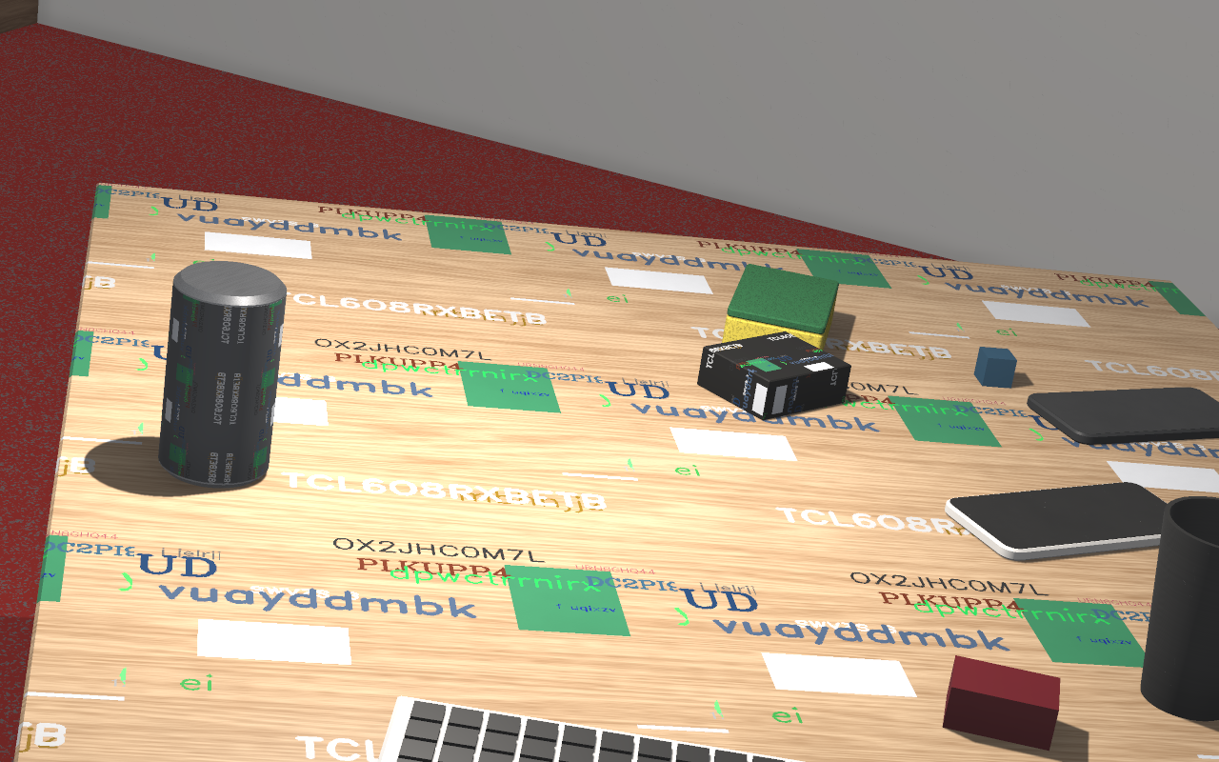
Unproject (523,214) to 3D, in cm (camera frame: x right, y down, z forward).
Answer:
(-16.4, -31.6, 473.0)

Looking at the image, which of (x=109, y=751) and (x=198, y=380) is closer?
(x=109, y=751)

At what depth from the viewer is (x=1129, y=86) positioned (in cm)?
462.8

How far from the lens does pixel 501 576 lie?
142.1cm

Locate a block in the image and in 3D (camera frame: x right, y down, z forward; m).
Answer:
(995, 367), at (0.282, -0.010, 1.816)

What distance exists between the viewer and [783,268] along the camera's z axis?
6.579 ft

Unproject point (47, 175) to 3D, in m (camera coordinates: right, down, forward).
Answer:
(-1.025, -0.374, 4.540)

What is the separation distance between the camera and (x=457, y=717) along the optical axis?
48.54 inches

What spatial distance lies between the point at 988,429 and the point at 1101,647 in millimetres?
319

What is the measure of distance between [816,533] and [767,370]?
0.637 feet

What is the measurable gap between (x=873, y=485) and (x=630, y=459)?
0.526ft

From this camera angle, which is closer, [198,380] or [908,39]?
[198,380]

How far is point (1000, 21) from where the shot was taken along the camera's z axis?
4682 mm

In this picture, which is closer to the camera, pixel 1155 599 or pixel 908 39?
pixel 1155 599

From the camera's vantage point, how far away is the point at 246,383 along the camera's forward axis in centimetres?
145.0

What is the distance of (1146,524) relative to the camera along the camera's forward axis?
63.23 inches

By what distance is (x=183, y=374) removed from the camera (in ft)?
4.756

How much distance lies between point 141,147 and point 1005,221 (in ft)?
5.463
